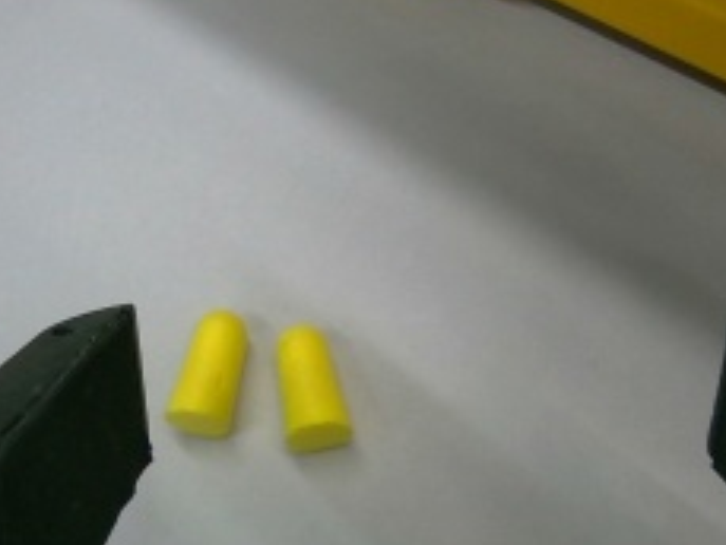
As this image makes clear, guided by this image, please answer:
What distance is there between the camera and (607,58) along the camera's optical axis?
179 millimetres

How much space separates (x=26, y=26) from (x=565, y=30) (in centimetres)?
15.3

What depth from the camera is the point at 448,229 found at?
155mm

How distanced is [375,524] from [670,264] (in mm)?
82

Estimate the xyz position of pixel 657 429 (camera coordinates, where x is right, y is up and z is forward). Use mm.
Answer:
(55, -29, 128)

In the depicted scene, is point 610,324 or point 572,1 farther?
point 572,1

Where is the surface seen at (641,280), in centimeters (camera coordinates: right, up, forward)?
(5.9, -0.2, 14.5)

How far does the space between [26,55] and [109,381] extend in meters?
0.149

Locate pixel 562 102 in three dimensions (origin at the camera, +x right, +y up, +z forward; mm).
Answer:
(50, 42, 172)

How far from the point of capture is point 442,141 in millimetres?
168

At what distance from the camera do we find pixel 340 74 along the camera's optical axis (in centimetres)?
18.3

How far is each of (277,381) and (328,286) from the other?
0.024m

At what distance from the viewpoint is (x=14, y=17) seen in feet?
0.673

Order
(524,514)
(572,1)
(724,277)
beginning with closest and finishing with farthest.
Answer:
(524,514), (724,277), (572,1)

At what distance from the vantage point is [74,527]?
0.245 feet

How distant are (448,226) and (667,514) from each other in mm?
73

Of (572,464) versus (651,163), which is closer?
(572,464)

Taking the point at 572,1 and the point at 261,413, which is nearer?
the point at 261,413

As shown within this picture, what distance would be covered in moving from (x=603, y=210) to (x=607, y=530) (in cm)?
7.0

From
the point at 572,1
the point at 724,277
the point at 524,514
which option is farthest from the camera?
the point at 572,1

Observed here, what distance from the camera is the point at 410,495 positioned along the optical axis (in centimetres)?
12.5

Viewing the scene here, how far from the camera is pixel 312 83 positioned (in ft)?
0.597

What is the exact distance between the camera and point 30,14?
20.5 cm
